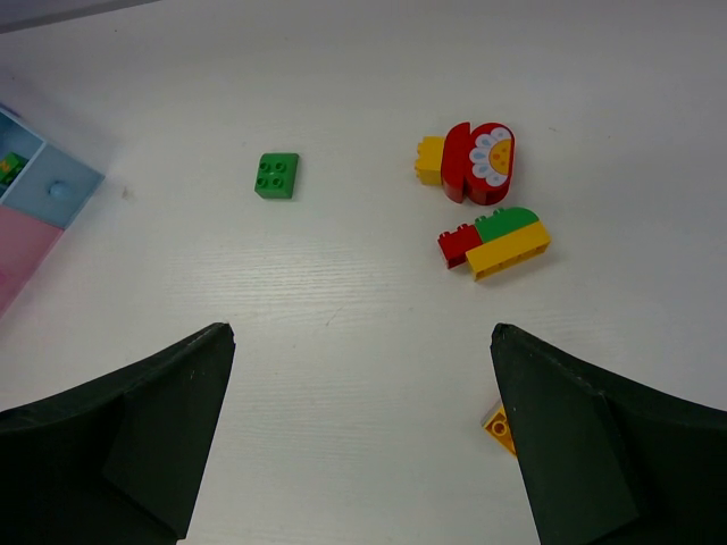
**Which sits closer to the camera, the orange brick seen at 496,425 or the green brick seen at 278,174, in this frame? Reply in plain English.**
Closer: the orange brick

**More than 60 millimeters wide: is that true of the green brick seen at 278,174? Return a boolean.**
False

